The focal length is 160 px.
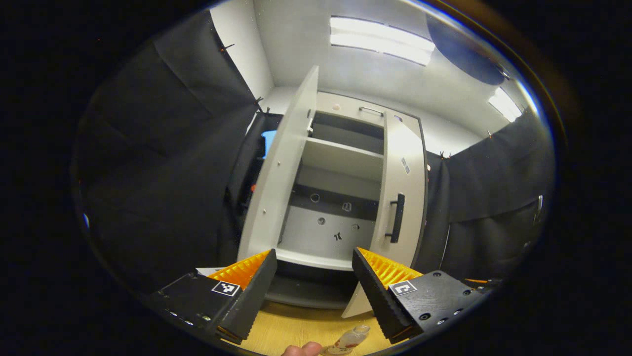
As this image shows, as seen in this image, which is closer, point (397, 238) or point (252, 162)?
point (397, 238)

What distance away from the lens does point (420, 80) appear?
1325 millimetres

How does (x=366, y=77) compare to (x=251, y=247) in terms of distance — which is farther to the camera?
(x=366, y=77)

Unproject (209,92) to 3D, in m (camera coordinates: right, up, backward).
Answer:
(-0.557, 0.529, -0.566)

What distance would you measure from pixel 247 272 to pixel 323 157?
0.57 metres

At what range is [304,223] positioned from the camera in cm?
68.4

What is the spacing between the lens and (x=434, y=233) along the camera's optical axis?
35.64 inches

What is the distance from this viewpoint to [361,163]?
0.61 metres

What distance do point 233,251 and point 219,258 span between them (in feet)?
0.42

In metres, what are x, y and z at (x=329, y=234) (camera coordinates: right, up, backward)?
(0.066, -0.276, -0.680)

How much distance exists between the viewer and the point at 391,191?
411 mm

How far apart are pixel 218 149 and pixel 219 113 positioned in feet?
0.81

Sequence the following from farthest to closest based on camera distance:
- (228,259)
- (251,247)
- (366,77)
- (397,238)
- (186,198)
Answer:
(366,77), (228,259), (186,198), (397,238), (251,247)

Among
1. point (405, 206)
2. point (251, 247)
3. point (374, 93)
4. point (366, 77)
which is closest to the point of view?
point (251, 247)

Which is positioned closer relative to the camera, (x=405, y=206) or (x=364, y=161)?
(x=405, y=206)

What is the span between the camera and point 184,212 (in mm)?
571

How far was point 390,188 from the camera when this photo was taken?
41.3cm

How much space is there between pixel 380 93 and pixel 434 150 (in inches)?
47.04

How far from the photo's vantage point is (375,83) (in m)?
1.68

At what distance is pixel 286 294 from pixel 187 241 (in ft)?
1.92

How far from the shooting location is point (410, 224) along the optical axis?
40.6cm

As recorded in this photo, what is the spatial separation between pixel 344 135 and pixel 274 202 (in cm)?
52.7

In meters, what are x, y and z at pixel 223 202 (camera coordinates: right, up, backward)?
(-0.596, -0.165, -0.894)
